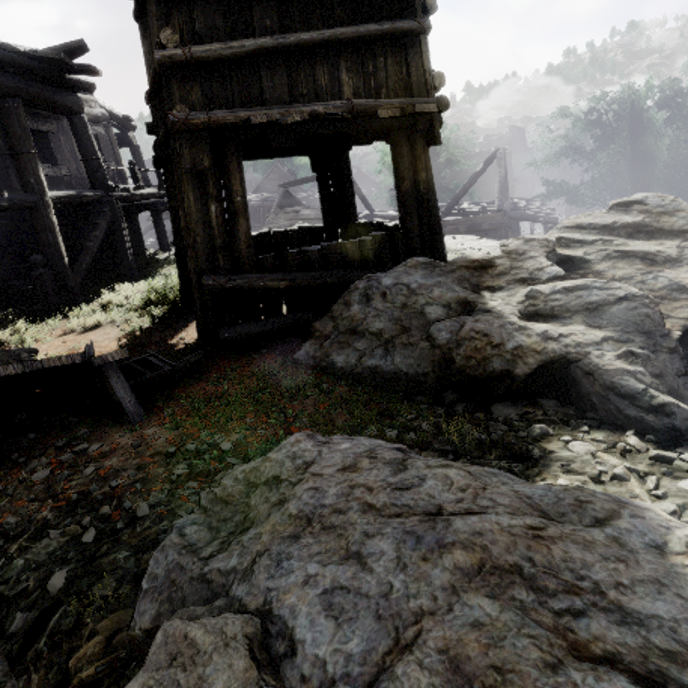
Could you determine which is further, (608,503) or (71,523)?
(71,523)

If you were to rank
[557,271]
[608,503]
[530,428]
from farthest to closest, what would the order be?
[557,271] > [530,428] > [608,503]

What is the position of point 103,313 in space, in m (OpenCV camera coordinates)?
(-4.58, -0.60, 8.99)

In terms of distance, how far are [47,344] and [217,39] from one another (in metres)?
5.41

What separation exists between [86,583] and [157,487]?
800 millimetres

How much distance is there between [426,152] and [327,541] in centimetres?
642

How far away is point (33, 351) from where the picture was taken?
600 centimetres

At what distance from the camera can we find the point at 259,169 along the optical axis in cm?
6262

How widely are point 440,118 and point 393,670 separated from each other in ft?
23.1

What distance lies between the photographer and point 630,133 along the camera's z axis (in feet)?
103

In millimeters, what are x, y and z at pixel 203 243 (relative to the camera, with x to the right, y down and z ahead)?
(-1802, -1312, 6019)

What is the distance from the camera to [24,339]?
25.8 feet

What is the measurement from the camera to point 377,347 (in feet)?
16.7

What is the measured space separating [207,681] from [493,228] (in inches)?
967

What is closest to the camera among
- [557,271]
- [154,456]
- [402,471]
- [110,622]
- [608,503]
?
[608,503]

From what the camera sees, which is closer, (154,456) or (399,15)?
(154,456)

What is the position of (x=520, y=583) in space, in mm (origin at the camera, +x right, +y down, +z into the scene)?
(529, 711, 1561)

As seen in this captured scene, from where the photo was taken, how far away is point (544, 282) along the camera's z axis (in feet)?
15.9

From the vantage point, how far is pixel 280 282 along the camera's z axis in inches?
246

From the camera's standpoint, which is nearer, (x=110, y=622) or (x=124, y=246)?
(x=110, y=622)

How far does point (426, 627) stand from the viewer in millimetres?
1500

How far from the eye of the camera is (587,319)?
4.32 meters

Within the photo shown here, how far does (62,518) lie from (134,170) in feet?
39.2
